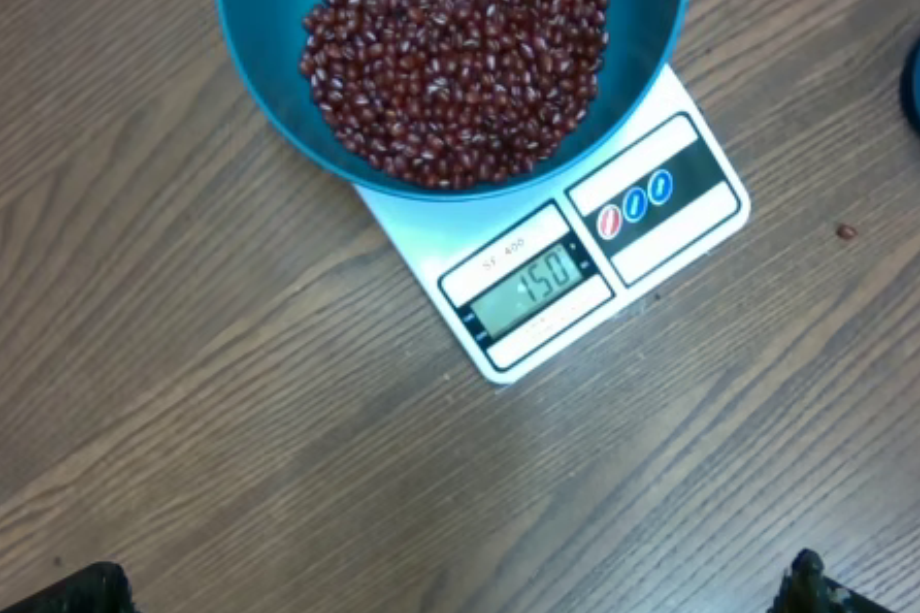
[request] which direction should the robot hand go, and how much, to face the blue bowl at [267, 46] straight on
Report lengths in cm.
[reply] 8 left, then 7 up
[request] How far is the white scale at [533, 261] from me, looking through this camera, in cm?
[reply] 32
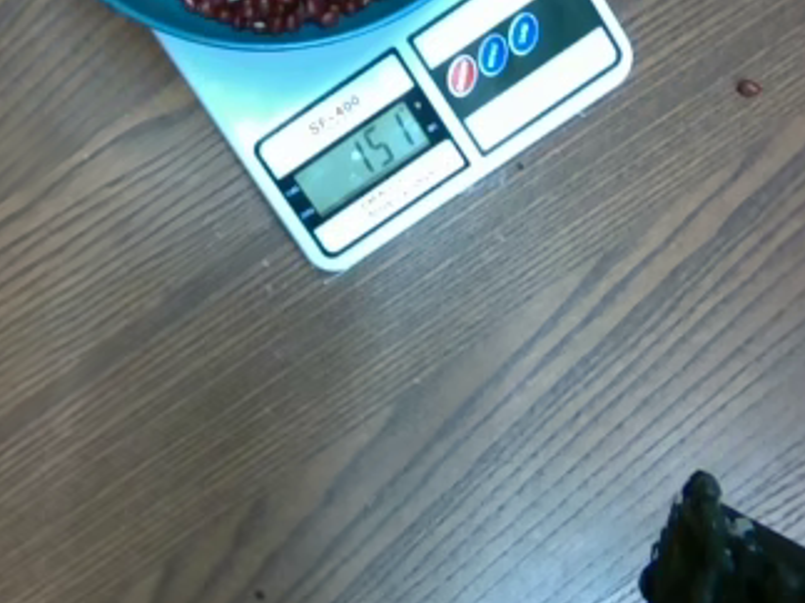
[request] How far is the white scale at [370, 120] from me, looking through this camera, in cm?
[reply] 32
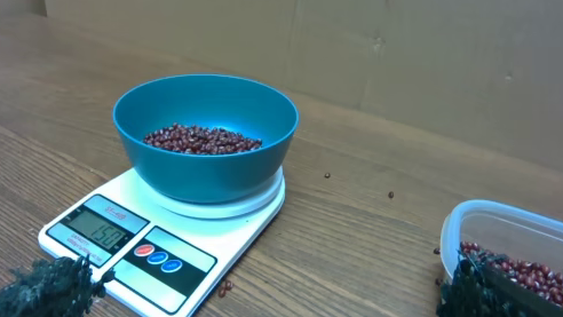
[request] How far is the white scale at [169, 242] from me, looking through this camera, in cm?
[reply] 31
